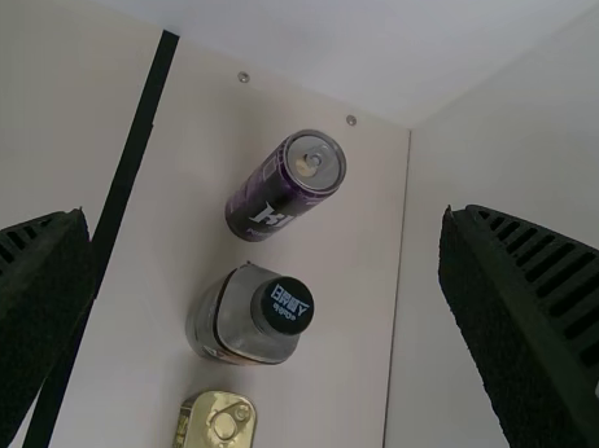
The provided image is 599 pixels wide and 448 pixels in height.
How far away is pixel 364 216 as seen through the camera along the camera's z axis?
58.3cm

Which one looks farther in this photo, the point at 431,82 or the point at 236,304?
the point at 431,82

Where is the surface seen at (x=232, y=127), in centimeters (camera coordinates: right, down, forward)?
(-7.2, -10.4, 54.3)

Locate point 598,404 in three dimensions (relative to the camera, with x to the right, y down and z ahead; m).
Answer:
(0.037, 0.022, 0.063)

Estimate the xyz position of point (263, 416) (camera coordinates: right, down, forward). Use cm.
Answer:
(-3.3, 17.5, 47.8)

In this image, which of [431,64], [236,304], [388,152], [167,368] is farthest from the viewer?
[388,152]

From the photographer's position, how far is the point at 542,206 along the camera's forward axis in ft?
1.344

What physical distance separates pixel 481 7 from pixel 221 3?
249 mm

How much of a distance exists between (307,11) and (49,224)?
0.442 m

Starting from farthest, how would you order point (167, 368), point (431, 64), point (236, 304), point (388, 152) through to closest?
1. point (388, 152)
2. point (431, 64)
3. point (167, 368)
4. point (236, 304)

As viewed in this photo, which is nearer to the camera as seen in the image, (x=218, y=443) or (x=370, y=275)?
(x=218, y=443)

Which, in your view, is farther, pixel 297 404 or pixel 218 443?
pixel 297 404

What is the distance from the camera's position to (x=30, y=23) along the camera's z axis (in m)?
0.482

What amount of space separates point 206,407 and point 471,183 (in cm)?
32.0

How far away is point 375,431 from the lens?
51.9cm

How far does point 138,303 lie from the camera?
0.457 m

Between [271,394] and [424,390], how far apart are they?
0.144 m

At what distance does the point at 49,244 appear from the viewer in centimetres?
9.5

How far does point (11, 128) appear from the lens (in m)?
0.450

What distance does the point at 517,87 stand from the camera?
1.565 feet

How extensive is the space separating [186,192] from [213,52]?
170 mm

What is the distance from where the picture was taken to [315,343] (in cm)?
51.8

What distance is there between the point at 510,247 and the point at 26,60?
0.507 metres
